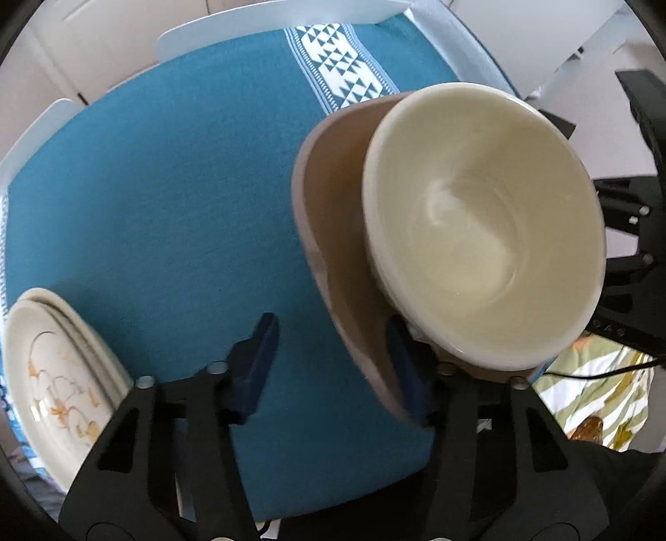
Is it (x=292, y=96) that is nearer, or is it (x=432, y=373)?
(x=432, y=373)

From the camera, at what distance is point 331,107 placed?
0.175 metres

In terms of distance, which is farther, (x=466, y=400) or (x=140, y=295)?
(x=140, y=295)

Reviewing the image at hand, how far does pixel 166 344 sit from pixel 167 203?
9.3 centimetres

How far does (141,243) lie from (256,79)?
159 millimetres

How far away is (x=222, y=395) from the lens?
68mm

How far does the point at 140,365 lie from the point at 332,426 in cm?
13.2

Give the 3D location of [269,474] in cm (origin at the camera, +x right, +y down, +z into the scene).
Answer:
(-4.3, 14.4, 12.2)

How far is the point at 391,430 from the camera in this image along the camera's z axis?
139 mm

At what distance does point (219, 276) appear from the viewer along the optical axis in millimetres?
144

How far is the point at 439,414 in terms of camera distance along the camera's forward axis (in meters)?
0.065

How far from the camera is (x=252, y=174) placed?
0.158 m

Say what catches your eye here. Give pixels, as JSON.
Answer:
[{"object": "white triangle-patterned band", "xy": [337, 63]}, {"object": "bowl", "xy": [487, 233]}, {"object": "matte brown dish", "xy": [333, 217]}]

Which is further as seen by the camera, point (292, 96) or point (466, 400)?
point (292, 96)

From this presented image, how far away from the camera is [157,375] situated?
124 millimetres

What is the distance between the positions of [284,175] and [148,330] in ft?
0.449

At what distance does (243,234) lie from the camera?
15.0cm

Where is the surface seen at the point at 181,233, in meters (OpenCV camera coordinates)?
(-0.098, -0.017, 0.144)
